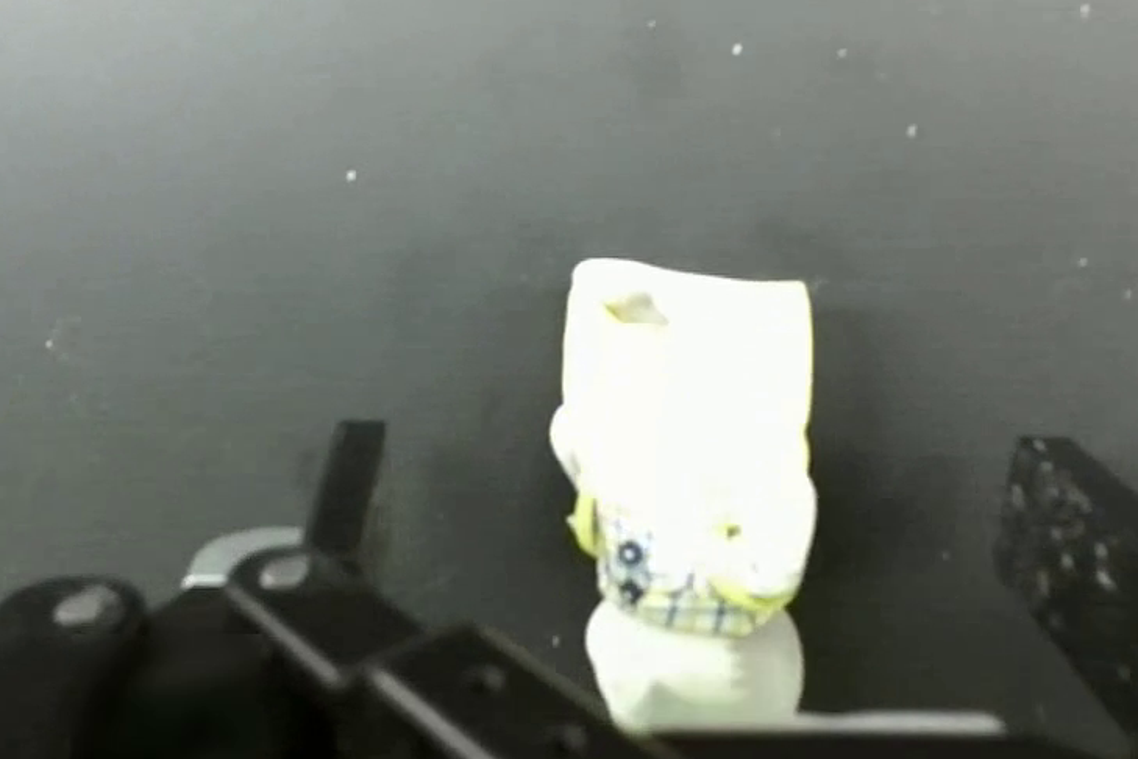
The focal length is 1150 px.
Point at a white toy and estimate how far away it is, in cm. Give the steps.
Pixel: (678, 427)
Opposite edges: (579, 495), (813, 490)
Apparent size = √((813 - 579)² + (495 - 490)²) = 234 px
True size ≈ 3.5 cm
Distance = focal length × true size / apparent size = 1150 × 3.5 / 234 = 17.2 cm
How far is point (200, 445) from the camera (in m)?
0.209
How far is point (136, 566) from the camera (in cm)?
21.7
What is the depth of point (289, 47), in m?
0.191
